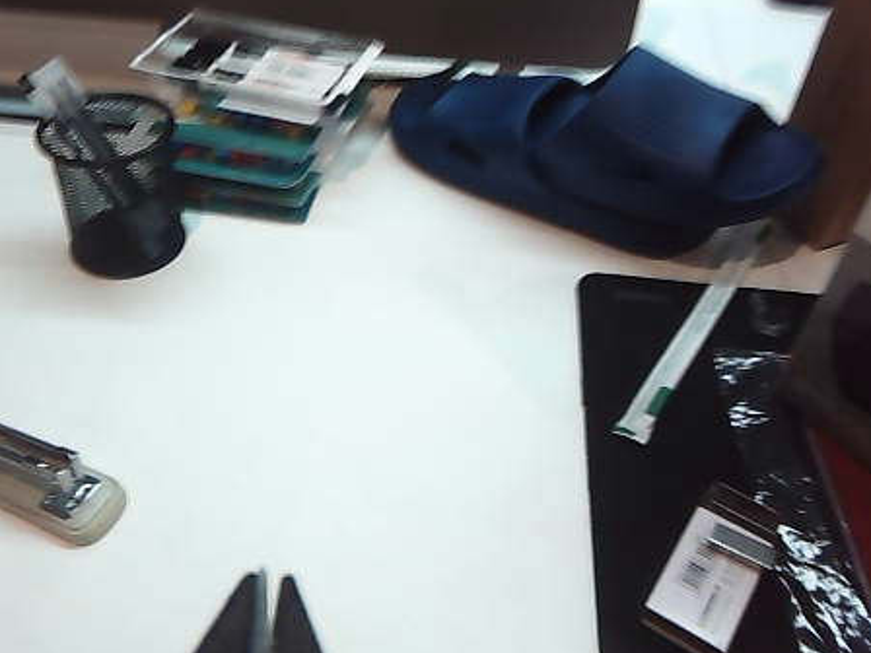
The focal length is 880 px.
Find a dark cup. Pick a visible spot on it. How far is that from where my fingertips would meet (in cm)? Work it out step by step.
Where the fingertips would meet: pixel (268, 597), depth ≈ 9.6 cm
Dark cup: pixel (121, 208), depth ≈ 59.1 cm
Forward = object depth − fingertip depth = 59.1 − 9.6 = 49.5 cm
Right of the fingertips ≈ -14.5 cm
Down from the fingertips ≈ -6.7 cm
Straight-line distance = √(forward² + right² + down²) = √(49.5² + (-14.5)² + (-6.7)²) = 52.0 cm
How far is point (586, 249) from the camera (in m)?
0.64
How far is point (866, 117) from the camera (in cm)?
57.9
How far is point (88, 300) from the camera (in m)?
0.60
